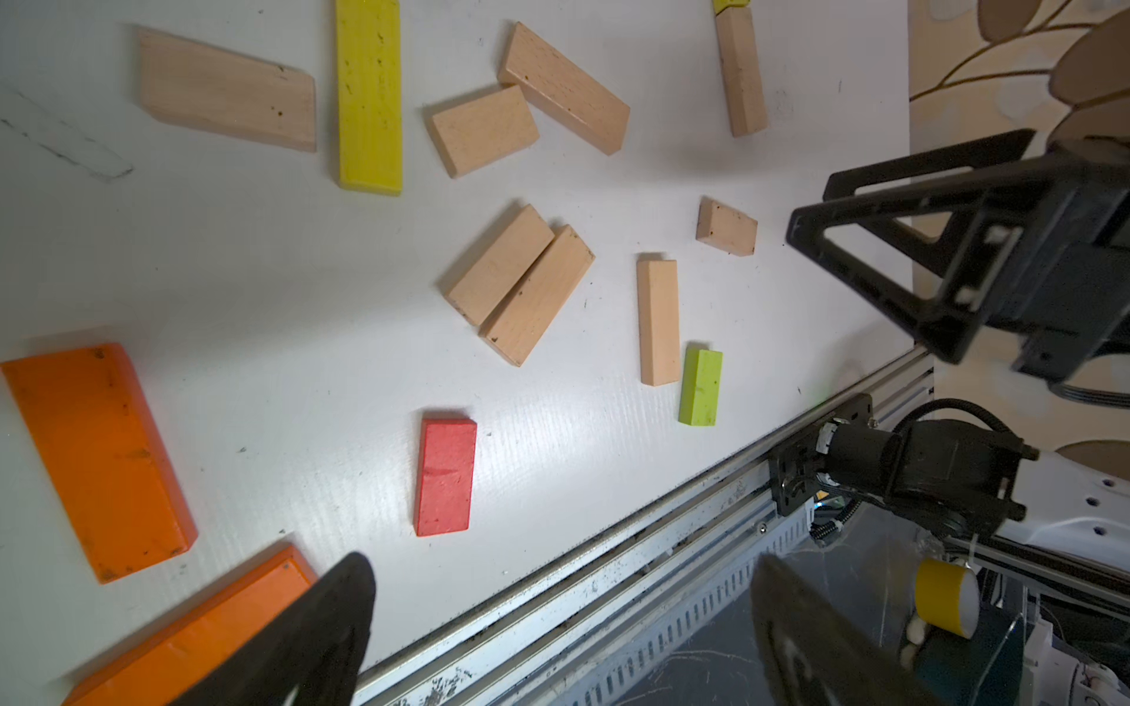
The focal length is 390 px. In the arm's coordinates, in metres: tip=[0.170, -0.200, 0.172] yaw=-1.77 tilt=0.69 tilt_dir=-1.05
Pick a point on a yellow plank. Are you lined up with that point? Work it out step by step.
Yellow plank: pixel (371, 138)
Spot straight below the gripper: (425, 441)
Offset right in the picture: about -0.024 m
Offset up in the picture: about 0.146 m
Picture right, in the arm's axes = (cos(yaw), sin(yaw)) = (cos(-1.77), sin(-1.77)) = (-0.198, -0.980)
Picture up, in the arm's axes = (-sin(yaw), cos(yaw)) = (0.980, -0.198)
Move = offset right * picture right + offset up * picture up = -0.024 * (-0.198, -0.980) + 0.146 * (0.980, -0.198) = (0.148, -0.005) m
New position = tip + move = (0.170, -0.200) + (0.148, -0.005) = (0.318, -0.205) m
Length of the move = sqrt(0.148^2 + (-0.005)^2) = 0.148 m
Lined up (within 0.02 m)? 0.148 >= 0.02, so no
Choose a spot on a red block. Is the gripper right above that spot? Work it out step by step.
Red block: pixel (445, 435)
Spot straight below the gripper: (425, 441)
Offset right in the picture: about 0.011 m
Offset up in the picture: about 0.002 m
Picture right, in the arm's axes = (cos(yaw), sin(yaw)) = (cos(-1.77), sin(-1.77)) = (-0.198, -0.980)
Picture up, in the arm's axes = (-sin(yaw), cos(yaw)) = (0.980, -0.198)
Move = offset right * picture right + offset up * picture up = 0.011 * (-0.198, -0.980) + 0.002 * (0.980, -0.198) = (0.000, -0.011) m
New position = tip + move = (0.170, -0.200) + (0.000, -0.011) = (0.170, -0.211) m
Length of the move = sqrt(0.000^2 + (-0.011)^2) = 0.011 m
Lined up (within 0.02 m)? 0.011 < 0.02, so yes
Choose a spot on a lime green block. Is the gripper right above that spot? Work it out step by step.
Lime green block: pixel (704, 361)
Spot straight below the gripper: (425, 441)
Offset right in the picture: about 0.219 m
Offset up in the picture: about 0.034 m
Picture right, in the arm's axes = (cos(yaw), sin(yaw)) = (cos(-1.77), sin(-1.77)) = (-0.198, -0.980)
Picture up, in the arm's axes = (-sin(yaw), cos(yaw)) = (0.980, -0.198)
Move = offset right * picture right + offset up * picture up = 0.219 * (-0.198, -0.980) + 0.034 * (0.980, -0.198) = (-0.010, -0.221) m
New position = tip + move = (0.170, -0.200) + (-0.010, -0.221) = (0.160, -0.421) m
Length of the move = sqrt((-0.010)^2 + (-0.221)^2) = 0.221 m
Lined up (within 0.02 m)? 0.221 >= 0.02, so no
